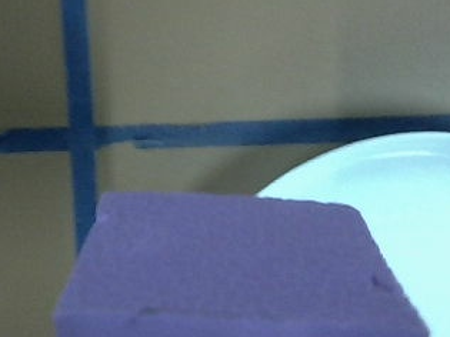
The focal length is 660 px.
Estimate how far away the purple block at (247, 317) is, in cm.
11.1
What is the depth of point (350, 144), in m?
0.261
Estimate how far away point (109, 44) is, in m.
0.263
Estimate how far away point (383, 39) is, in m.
0.262
